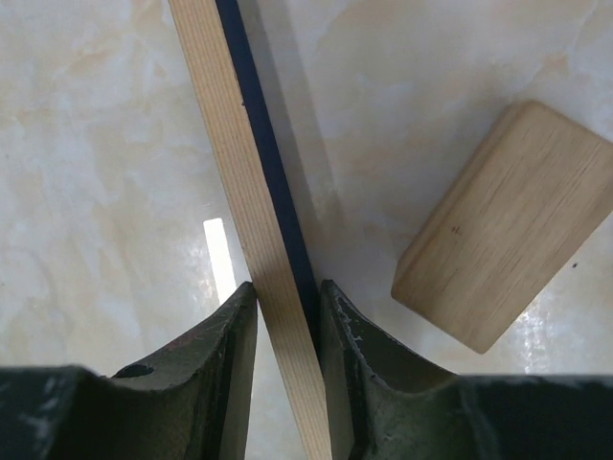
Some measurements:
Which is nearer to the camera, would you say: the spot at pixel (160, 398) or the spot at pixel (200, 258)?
The spot at pixel (160, 398).
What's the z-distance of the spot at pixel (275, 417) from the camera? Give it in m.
0.173 meters.
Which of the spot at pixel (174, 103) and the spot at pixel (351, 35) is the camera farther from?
The spot at pixel (174, 103).
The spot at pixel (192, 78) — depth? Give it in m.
0.132 meters.
